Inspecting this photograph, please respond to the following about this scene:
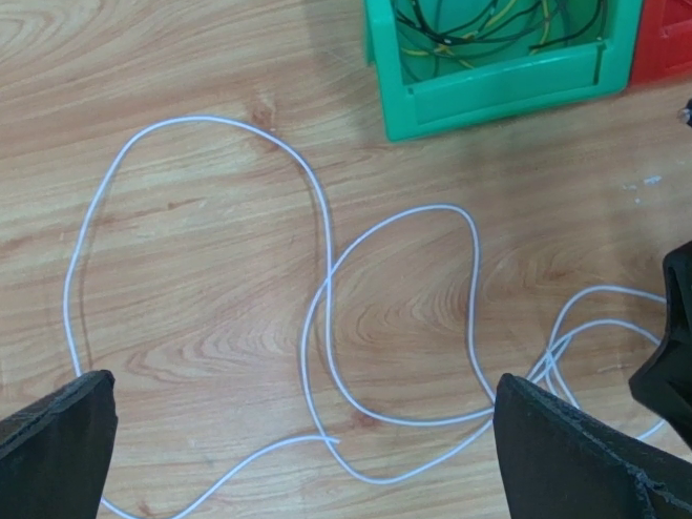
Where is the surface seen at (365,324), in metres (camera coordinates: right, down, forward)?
(0.010, 0.035, 0.369)

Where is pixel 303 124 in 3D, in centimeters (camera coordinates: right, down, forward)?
(-2.4, -7.4, 38.2)

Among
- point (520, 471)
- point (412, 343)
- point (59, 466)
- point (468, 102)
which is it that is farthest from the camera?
point (412, 343)

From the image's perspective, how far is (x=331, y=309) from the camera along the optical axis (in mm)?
370

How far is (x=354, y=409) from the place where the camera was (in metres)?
0.364

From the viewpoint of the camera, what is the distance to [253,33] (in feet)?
1.275

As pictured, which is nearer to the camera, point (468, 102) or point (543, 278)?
point (468, 102)

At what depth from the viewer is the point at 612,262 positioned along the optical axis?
1.213 feet

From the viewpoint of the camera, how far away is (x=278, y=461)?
1.188ft

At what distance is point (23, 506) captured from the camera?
9.5 centimetres

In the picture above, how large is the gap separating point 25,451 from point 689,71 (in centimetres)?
35.6

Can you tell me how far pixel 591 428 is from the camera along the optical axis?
0.358ft

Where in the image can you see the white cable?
[330, 241]

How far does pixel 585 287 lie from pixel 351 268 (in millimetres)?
125

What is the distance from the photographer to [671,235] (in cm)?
37.1

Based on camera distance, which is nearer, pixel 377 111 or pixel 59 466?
pixel 59 466

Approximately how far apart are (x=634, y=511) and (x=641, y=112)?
33.5 cm

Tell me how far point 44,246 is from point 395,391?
8.38 inches
